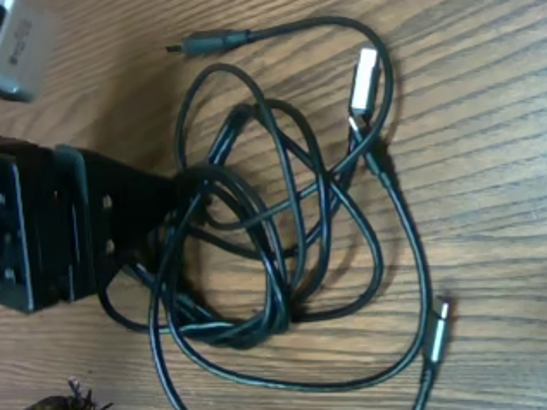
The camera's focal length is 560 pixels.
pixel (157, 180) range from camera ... 304 millimetres
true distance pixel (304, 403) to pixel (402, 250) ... 100 millimetres
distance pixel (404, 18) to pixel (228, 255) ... 156 millimetres
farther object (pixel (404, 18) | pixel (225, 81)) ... pixel (225, 81)
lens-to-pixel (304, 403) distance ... 291 millimetres
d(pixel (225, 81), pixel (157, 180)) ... 65 millimetres
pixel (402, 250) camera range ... 255 millimetres
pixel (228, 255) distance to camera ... 318 millimetres
